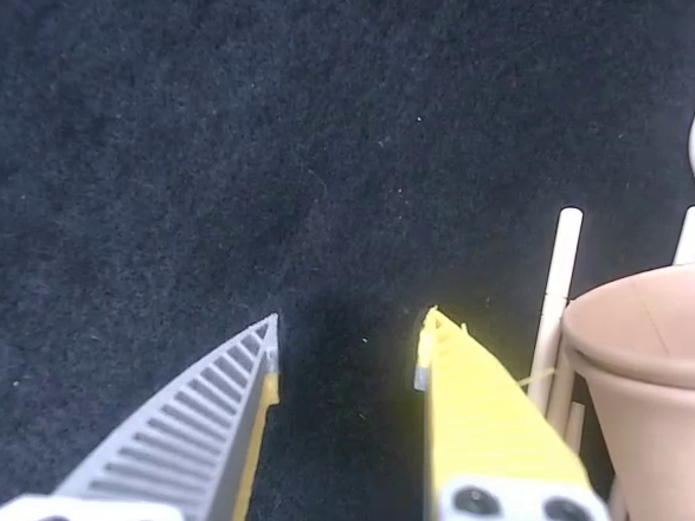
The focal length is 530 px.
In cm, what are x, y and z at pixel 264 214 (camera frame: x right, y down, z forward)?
(-2.3, -1.3, 14.9)

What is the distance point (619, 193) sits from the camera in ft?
0.518

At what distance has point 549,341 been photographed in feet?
0.497

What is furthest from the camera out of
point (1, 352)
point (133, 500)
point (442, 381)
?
point (1, 352)

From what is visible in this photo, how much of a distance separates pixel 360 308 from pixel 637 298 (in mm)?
74

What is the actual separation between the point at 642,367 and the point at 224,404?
0.265ft

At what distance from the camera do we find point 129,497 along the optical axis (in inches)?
3.15

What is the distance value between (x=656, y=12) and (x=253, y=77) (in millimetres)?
121

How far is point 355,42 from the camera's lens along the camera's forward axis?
15.2cm

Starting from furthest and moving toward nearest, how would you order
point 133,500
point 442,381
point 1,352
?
point 1,352 → point 442,381 → point 133,500

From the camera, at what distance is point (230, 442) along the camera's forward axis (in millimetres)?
93

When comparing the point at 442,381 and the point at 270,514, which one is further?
the point at 270,514

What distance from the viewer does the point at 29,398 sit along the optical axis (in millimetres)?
144

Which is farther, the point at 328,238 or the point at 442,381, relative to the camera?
the point at 328,238

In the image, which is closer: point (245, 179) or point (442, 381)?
point (442, 381)

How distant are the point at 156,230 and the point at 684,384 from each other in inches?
5.06

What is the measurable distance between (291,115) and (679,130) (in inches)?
4.53

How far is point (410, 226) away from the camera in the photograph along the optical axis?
15.3 centimetres

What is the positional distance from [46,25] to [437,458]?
0.147 m

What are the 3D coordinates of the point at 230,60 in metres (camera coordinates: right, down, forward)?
(-0.032, -0.055, 0.149)

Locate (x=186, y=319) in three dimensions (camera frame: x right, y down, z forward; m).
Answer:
(-0.044, 0.016, 0.147)

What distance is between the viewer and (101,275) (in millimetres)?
146

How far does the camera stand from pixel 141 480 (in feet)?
0.275
